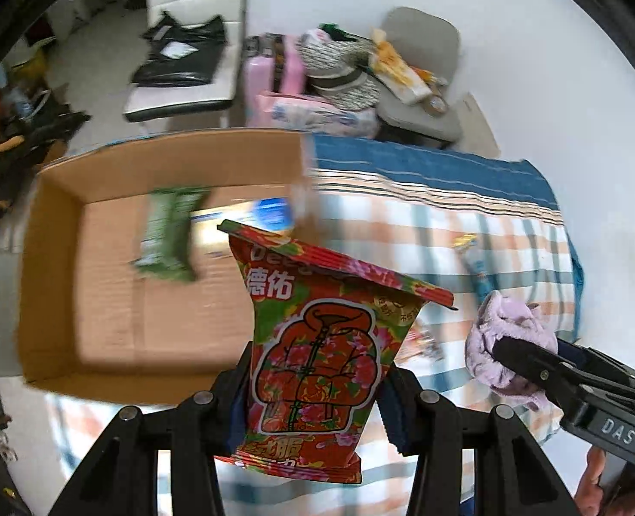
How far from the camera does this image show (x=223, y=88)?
73.2 centimetres

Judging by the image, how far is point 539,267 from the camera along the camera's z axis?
403mm

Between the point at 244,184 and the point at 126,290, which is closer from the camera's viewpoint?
the point at 126,290

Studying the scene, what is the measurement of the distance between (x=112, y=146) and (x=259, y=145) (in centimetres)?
16.5

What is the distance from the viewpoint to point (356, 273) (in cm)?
8.0

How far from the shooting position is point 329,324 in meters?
0.085

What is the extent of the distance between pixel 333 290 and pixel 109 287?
316 mm

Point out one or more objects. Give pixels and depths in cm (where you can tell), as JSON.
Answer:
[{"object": "box", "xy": [54, 286]}, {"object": "red packet", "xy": [321, 350], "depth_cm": 8.5}]

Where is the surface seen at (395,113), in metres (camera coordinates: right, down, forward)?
(0.295, -0.552, 0.867)

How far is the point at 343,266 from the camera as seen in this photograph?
80 mm

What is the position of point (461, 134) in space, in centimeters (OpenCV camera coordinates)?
(62.4, -54.7, 93.6)

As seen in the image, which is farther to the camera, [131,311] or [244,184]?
[244,184]

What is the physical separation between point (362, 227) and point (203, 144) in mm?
227

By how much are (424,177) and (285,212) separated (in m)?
0.273

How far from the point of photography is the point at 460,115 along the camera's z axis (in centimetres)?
93.4

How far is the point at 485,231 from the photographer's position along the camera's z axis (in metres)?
0.404

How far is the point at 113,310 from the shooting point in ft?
0.817

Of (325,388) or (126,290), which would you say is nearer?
(325,388)
